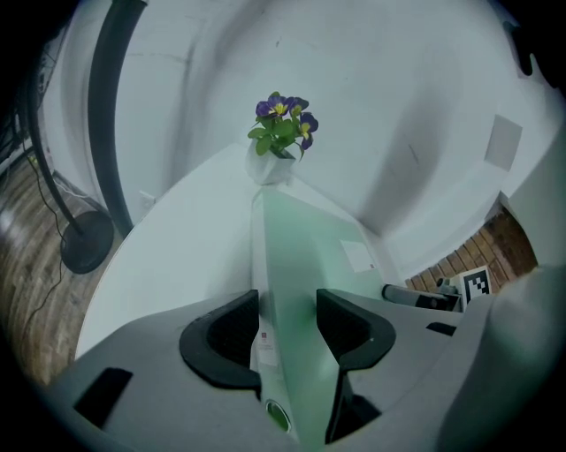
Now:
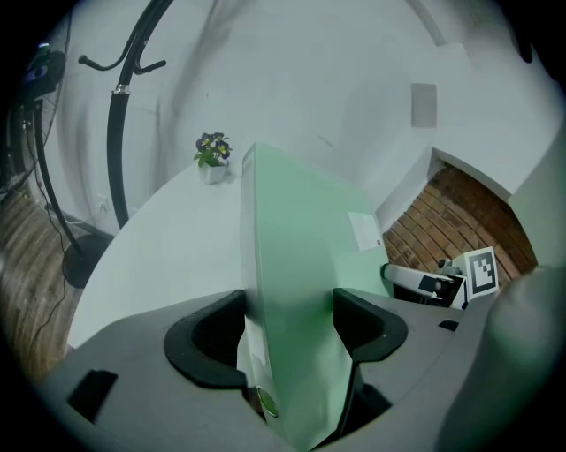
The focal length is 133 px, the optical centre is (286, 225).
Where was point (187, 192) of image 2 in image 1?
[226, 201]
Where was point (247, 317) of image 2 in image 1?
on the gripper
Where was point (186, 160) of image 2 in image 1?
[221, 136]
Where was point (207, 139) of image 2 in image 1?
[280, 105]
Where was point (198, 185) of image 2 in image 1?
[245, 186]
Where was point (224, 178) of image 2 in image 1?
[283, 178]
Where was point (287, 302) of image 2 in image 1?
moved
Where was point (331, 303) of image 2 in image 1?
on the gripper
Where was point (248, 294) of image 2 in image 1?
on the gripper
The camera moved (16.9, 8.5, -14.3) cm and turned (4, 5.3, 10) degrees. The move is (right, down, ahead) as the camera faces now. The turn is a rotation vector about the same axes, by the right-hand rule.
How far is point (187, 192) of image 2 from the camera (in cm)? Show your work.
Same point in image 1: (226, 201)
Lens distortion: too large to triangulate
Depth by eye ≈ 31.1 cm
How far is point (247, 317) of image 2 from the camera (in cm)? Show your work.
Same point in image 1: it moves with the camera, so can't triangulate
Depth by eye ≈ 7.7 cm
